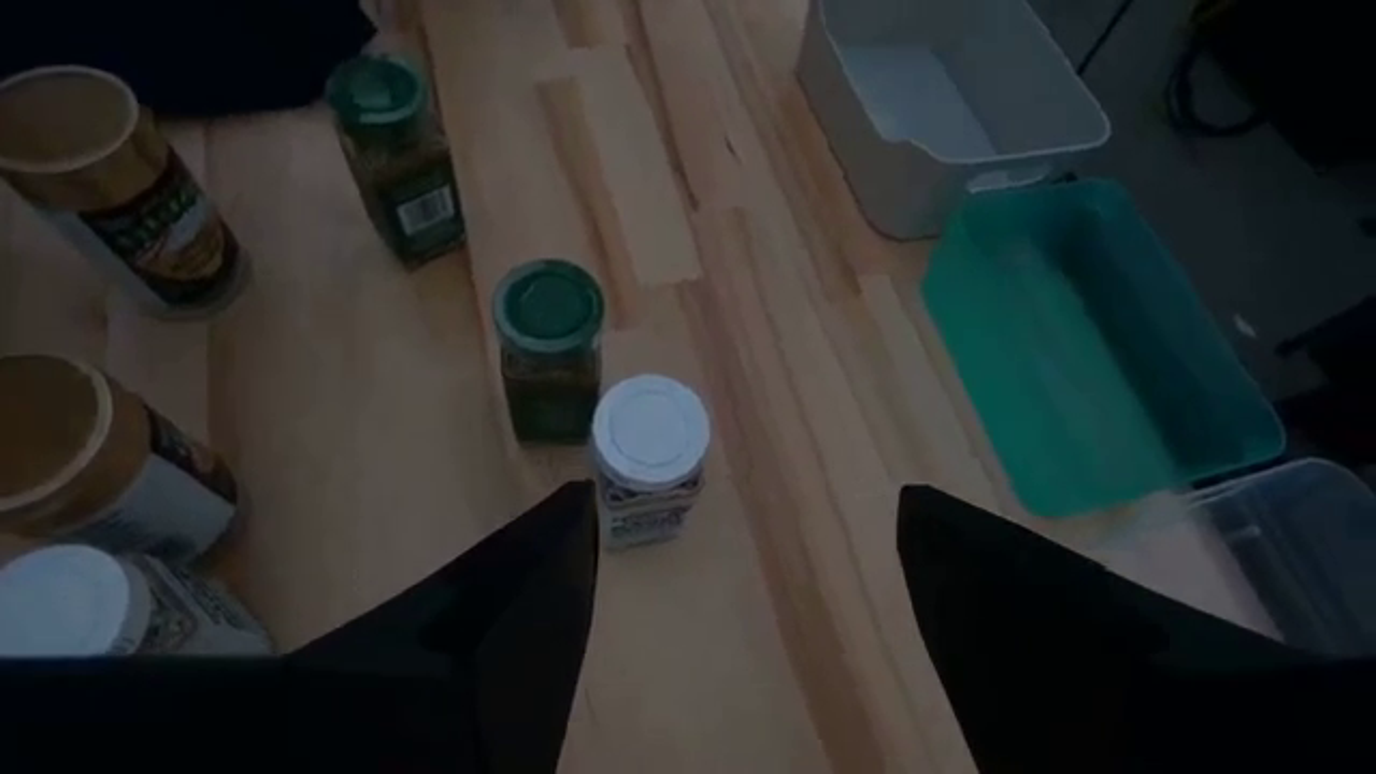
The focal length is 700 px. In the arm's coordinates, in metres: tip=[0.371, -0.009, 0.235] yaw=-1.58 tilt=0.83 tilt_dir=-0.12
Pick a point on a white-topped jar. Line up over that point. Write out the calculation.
White-topped jar: pixel (652, 428)
Where the gripper would land: (655, 663)
Gap right in the picture ≈ -0.010 m
Gap up in the picture ≈ 0.073 m
Picture right, in the arm's axes = (cos(yaw), sin(yaw)) = (cos(-1.58), sin(-1.58)) = (-0.009, -1.000)
Picture up, in the arm's axes = (-sin(yaw), cos(yaw)) = (1.000, -0.009)
Move = gap right · picture right + gap up · picture up = -0.010 · (-0.009, -1.000) + 0.073 · (1.000, -0.009) = (0.073, 0.009) m
Target = tip + move = (0.371, -0.009) + (0.073, 0.009) = (0.444, 0.000) m
Distance to move = √(0.073² + 0.009²) = 0.074 m
Lined up before moving (within 0.02 m)? 0.074 ≥ 0.02, so no
